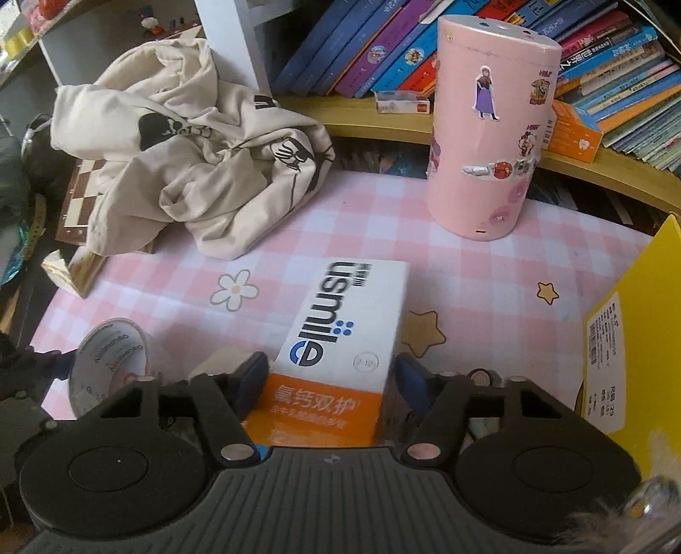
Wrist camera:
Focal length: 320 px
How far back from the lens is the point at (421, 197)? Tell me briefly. Roughly 27.4 centimetres from the viewpoint.
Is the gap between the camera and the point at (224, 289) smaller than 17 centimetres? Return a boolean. False
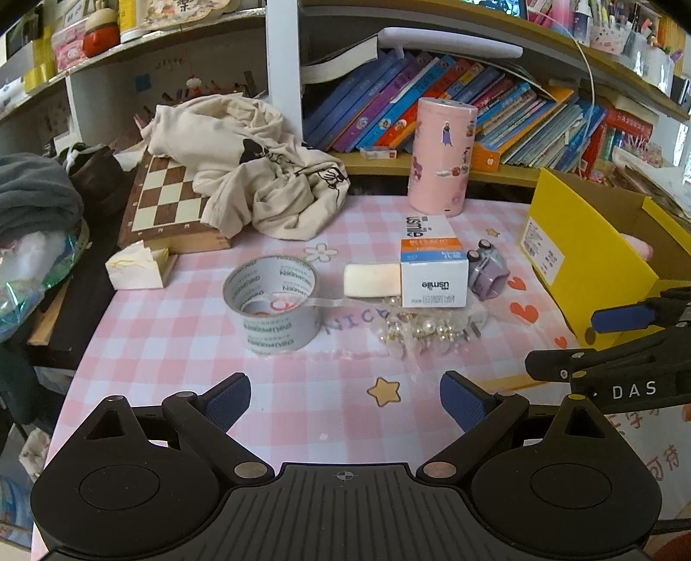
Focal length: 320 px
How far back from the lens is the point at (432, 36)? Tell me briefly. Roughly 31.6 centimetres from the viewpoint.
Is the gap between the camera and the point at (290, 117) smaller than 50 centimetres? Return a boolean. True
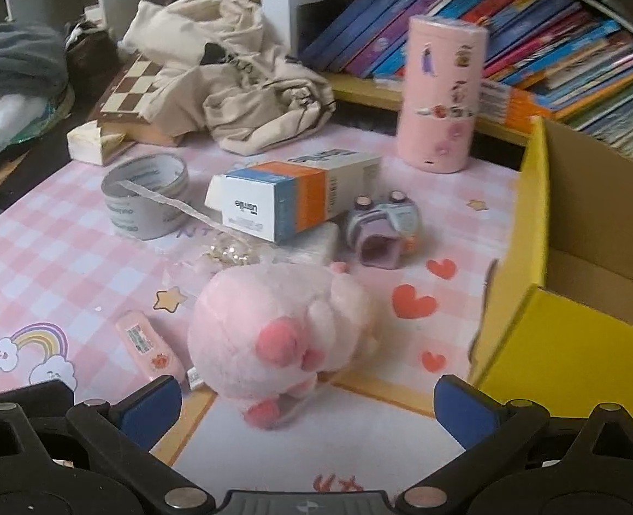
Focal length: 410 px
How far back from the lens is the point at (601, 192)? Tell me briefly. Roughly 28.5 centimetres from the viewpoint.
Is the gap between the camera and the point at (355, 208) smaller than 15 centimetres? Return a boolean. False
